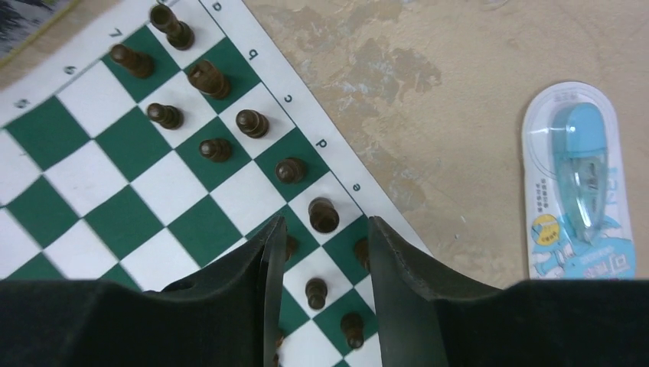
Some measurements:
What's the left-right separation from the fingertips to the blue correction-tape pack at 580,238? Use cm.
My estimate is 17.8 centimetres right.

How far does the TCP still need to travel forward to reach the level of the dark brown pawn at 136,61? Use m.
The dark brown pawn at 136,61: 0.103 metres.

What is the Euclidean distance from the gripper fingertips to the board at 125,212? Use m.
Close to 0.151 metres.

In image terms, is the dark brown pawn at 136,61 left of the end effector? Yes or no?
Yes

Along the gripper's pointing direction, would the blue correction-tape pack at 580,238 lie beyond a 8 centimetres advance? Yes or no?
No

